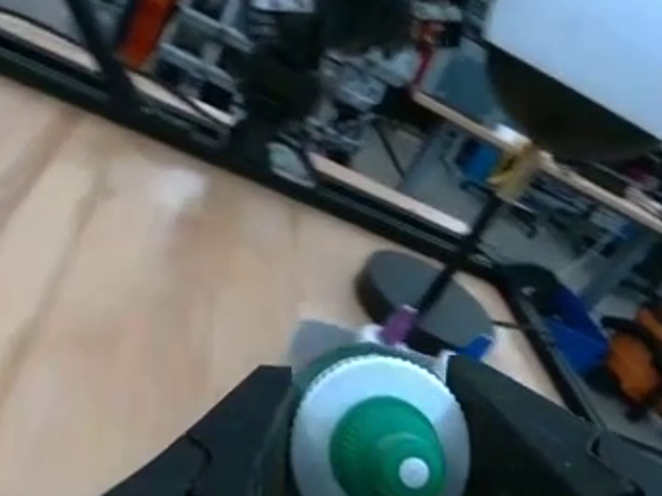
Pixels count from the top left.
Depth of the bottle located at 379,448 from the viewer, in mm? Answer in JSON.
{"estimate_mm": 79}
How far into the scene is pixel 591,242, counting from the camera, in mm? Answer in JSON.
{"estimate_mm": 4212}
Estimate depth: pixel 327,298. In mm, please. Answer in JSON.
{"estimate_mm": 572}
